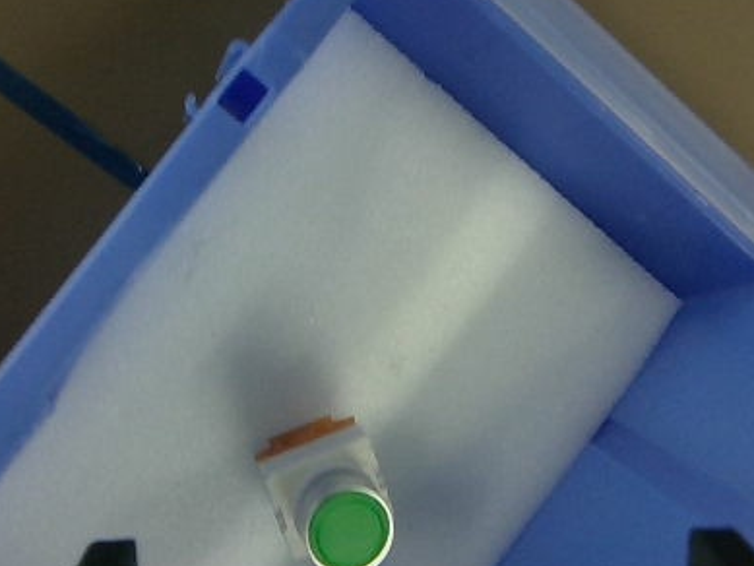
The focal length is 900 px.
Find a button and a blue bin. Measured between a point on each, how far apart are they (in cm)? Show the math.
Button: pixel (347, 524), depth ≈ 30.2 cm
Blue bin: pixel (568, 142), depth ≈ 32.6 cm
Gap across the image ≈ 15.4 cm
Depth gap = 32.6 - 30.2 = 2.4 cm
Total distance = sqrt(gap across the image^2 + depth gap^2) = sqrt(15.4^2 + 2.4^2) = 15.6 cm
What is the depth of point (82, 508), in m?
0.330
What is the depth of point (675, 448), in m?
0.322
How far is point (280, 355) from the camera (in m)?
0.342
